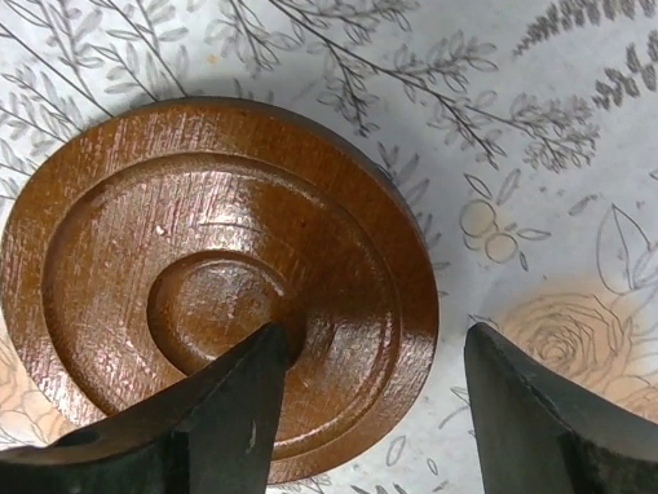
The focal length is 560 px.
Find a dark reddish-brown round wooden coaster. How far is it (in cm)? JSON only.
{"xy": [206, 221], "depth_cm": 13.1}
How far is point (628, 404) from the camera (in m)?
0.17
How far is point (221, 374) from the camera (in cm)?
10.3
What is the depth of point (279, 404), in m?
0.14
